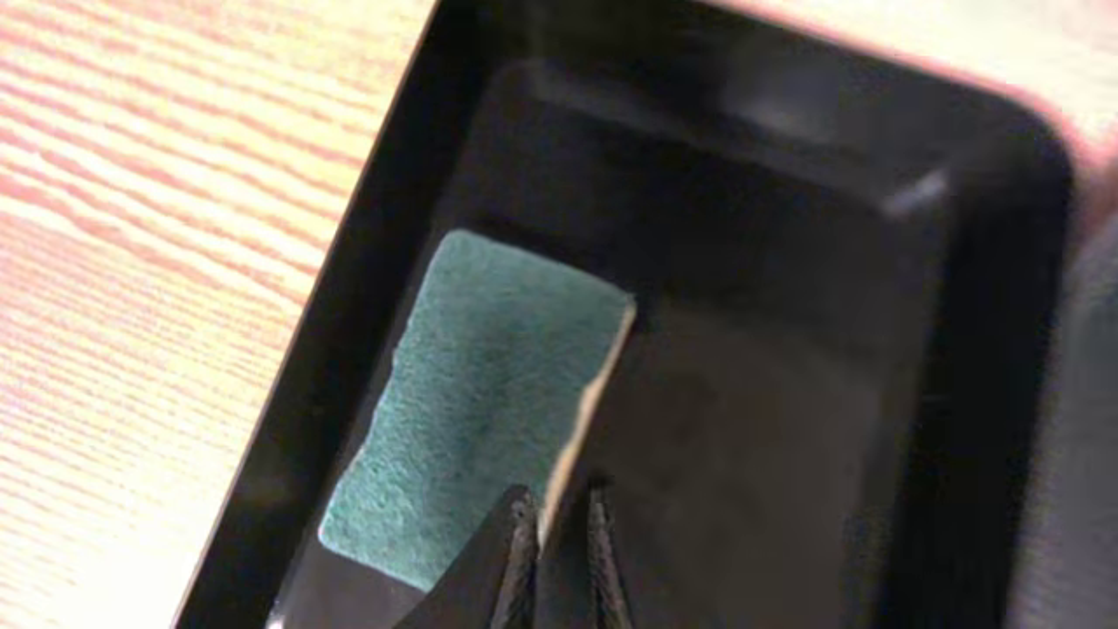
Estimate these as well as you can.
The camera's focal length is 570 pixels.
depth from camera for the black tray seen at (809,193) 19.7 centimetres
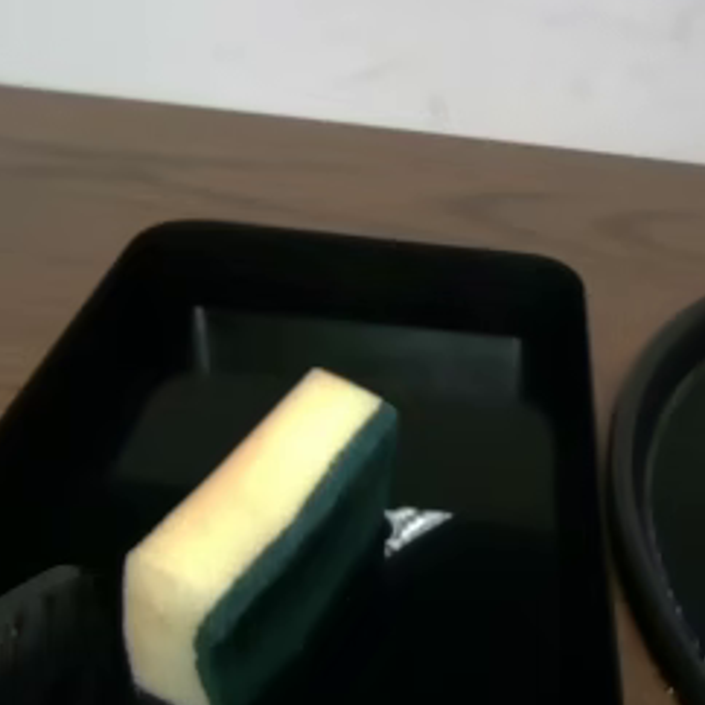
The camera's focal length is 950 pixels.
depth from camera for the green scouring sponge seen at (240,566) 23.8 centimetres
